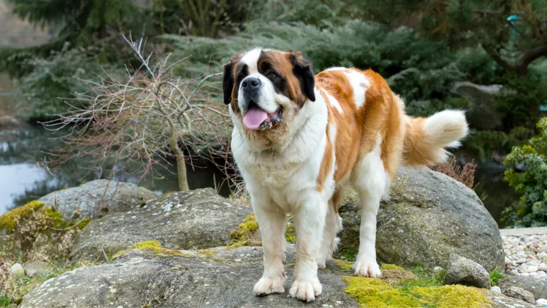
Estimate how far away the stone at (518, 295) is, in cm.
391.8
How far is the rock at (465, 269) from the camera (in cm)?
384.4
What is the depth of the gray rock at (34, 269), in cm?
550.2
